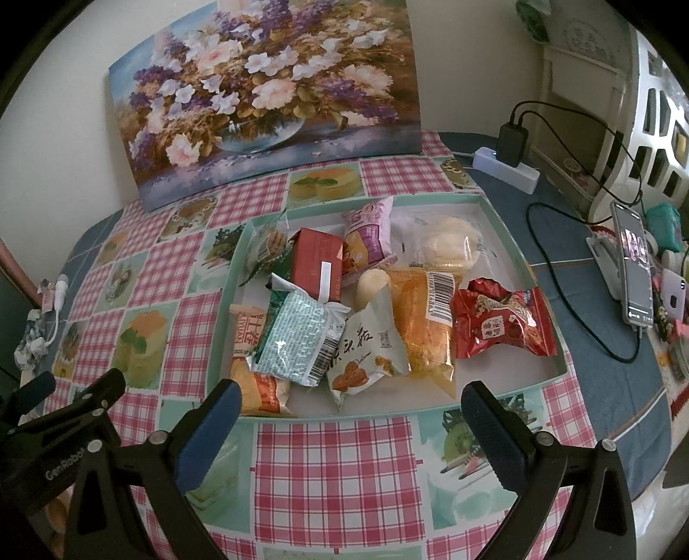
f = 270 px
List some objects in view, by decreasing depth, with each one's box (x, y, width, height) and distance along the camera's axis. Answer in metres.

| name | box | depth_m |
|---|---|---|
| white power strip | [473, 147, 67, 47] | 0.315 |
| red box | [291, 228, 52, 74] | 0.218 |
| white green tray | [205, 193, 362, 227] | 0.191 |
| yellow bread package | [386, 269, 70, 129] | 0.181 |
| red snack packet | [452, 278, 105, 81] | 0.178 |
| yellow bread package | [228, 305, 64, 111] | 0.173 |
| orange snack packet | [229, 357, 63, 59] | 0.173 |
| white snack packet | [326, 286, 84, 122] | 0.167 |

